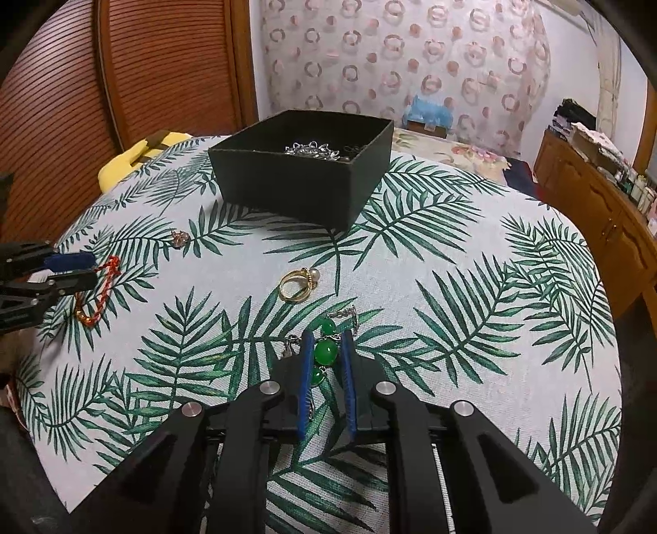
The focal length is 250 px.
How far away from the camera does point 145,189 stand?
0.266 metres

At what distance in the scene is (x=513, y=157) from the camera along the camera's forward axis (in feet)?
4.757

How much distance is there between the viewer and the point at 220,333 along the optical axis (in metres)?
0.135

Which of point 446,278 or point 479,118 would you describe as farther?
point 479,118

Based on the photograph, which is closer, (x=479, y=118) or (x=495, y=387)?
(x=495, y=387)

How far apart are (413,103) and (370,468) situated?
2149 mm

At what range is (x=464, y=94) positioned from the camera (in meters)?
1.318

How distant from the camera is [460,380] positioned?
4.44 inches

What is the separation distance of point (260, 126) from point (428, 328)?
0.239 metres

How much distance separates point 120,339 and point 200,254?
91 millimetres

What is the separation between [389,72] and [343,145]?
1.888 meters

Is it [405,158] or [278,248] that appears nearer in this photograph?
[278,248]

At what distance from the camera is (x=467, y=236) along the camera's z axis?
0.183 metres

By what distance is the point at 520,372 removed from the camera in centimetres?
10.9

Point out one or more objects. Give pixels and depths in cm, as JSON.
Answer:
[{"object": "small pinkish trinket", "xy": [180, 238], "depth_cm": 18.4}, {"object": "black box", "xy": [304, 181], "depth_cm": 16.4}, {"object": "pearl", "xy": [297, 284], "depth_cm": 15.6}]

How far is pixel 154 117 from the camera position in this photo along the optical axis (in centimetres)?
66.6

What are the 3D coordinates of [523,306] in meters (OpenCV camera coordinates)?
(0.139, 0.020, 0.138)

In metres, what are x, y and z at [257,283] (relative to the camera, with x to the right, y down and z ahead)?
(-0.044, 0.004, 0.158)
